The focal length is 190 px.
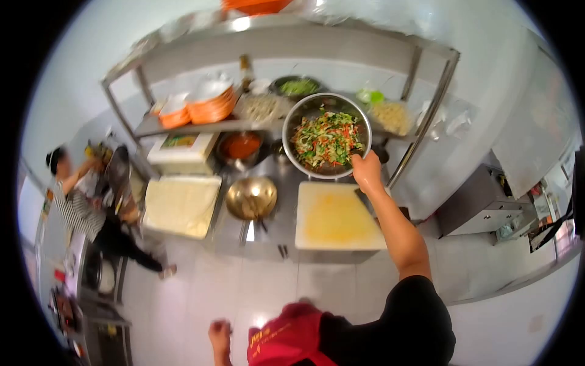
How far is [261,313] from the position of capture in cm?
129.8

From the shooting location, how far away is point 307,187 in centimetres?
95.1

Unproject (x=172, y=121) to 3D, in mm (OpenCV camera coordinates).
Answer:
(-574, -313, 629)

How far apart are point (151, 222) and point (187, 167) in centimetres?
40.9

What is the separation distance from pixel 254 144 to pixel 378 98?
62.6 centimetres

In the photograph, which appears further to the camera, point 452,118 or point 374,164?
point 452,118

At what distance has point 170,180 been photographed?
87.7 cm

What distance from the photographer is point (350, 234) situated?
85.5 cm

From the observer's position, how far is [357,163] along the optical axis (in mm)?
429

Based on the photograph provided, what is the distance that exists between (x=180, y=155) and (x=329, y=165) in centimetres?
77.4

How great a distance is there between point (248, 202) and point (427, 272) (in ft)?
2.58

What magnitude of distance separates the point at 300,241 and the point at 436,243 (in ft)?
6.32

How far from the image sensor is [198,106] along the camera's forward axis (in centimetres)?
56.5

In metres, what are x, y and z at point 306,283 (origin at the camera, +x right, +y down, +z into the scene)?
(0.032, 0.743, 1.416)

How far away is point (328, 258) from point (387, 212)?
3.719ft

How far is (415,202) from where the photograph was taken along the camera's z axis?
4.554 ft

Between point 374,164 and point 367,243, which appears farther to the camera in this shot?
point 367,243

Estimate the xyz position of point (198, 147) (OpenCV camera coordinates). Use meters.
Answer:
(-0.532, -0.228, 0.825)

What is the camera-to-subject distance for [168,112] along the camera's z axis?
22.89 inches

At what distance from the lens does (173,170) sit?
2.968 feet
